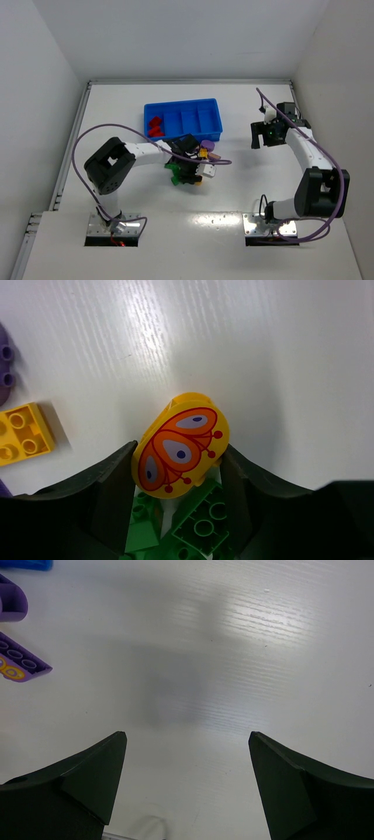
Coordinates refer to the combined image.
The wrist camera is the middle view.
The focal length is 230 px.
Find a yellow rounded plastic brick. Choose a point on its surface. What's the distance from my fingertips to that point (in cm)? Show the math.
Where the fingertips would meet: pixel (179, 448), depth ≈ 14.9 cm
Yellow rounded plastic brick: pixel (182, 442), depth ≈ 12.3 cm
Ahead = object depth - fingertip depth = 12.3 - 14.9 = -2.6 cm
Right of the fingertips ≈ 0.3 cm
Down from the fingertips ≈ -0.7 cm
Distance = √(ahead² + right² + down²) = √((-2.6)² + 0.3² + (-0.7)²) = 2.7 cm
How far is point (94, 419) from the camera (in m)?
0.152
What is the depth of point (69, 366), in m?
0.143
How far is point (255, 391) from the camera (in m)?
0.149
